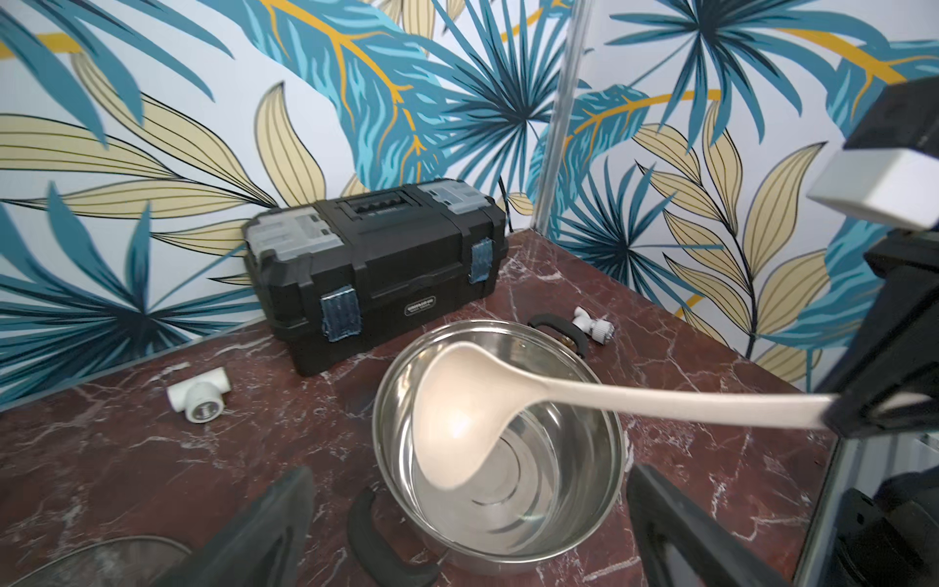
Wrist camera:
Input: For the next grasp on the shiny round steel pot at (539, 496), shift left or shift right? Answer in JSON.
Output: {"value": "right"}
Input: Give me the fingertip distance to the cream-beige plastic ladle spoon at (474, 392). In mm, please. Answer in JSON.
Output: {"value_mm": 132}
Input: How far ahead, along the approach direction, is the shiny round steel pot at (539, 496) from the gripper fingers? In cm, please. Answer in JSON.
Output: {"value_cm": 18.9}
